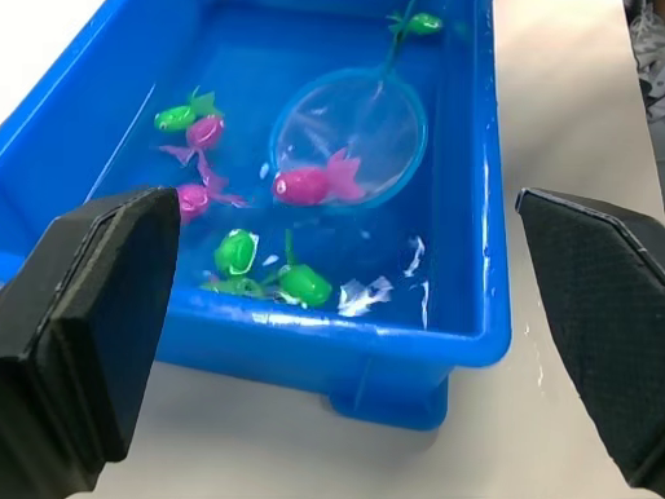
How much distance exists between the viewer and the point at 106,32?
0.749 ft

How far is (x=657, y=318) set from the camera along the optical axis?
0.064 m

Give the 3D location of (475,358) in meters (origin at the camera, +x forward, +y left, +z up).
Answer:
(0.148, -0.041, -0.031)

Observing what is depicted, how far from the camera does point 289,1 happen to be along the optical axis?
32.9 centimetres

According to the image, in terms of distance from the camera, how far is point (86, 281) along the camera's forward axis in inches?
2.39

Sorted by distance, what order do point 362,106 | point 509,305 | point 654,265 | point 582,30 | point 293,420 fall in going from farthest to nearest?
point 582,30 > point 362,106 > point 293,420 > point 509,305 > point 654,265

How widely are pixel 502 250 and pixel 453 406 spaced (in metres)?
0.079

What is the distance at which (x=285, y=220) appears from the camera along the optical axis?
0.245 meters

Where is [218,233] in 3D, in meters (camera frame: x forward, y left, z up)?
(0.240, 0.055, 0.008)

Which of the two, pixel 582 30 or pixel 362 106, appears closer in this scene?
pixel 362 106

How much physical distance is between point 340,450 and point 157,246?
15.1cm

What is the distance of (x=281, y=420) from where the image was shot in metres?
0.209

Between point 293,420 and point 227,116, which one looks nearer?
point 293,420

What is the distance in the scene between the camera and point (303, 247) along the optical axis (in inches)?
9.38

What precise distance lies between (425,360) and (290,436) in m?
0.083

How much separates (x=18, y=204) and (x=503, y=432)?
21.6 cm

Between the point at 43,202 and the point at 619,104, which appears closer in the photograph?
the point at 43,202

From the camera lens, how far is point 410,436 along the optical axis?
20.9cm

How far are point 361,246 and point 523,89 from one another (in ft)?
0.586

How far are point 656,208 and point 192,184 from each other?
254mm

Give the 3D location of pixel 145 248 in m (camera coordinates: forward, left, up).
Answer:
(0.076, 0.028, 0.000)

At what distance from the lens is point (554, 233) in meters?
0.088

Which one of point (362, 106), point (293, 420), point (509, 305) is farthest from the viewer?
point (362, 106)
